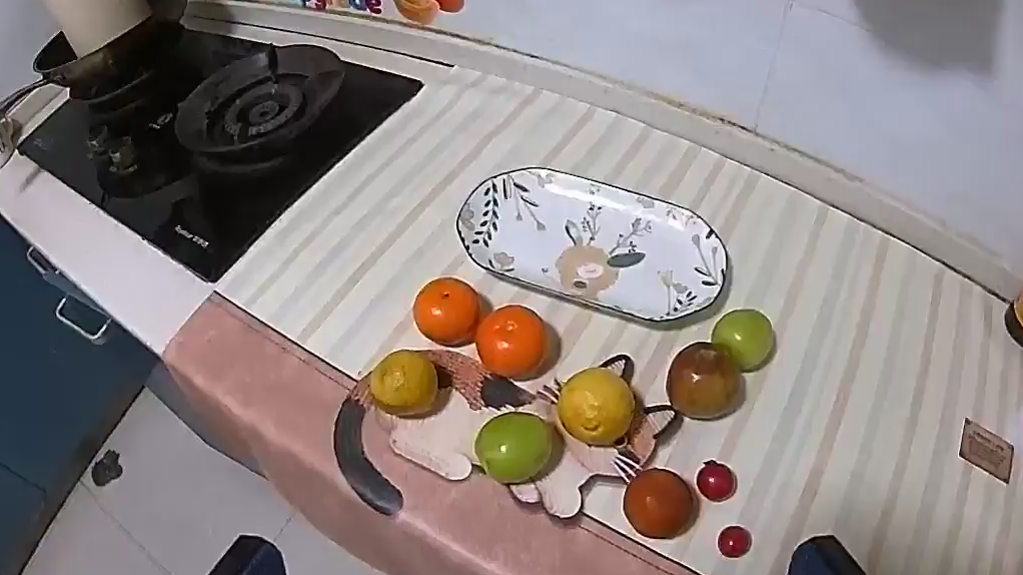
<question>Depth to the gas stove, please. Give it in inches.</question>
<answer>27.5 inches</answer>
<question>What is the length of the oval floral plate at its widest or tallest, whichever is longer? Give it in inches.</question>
<answer>11.0 inches</answer>
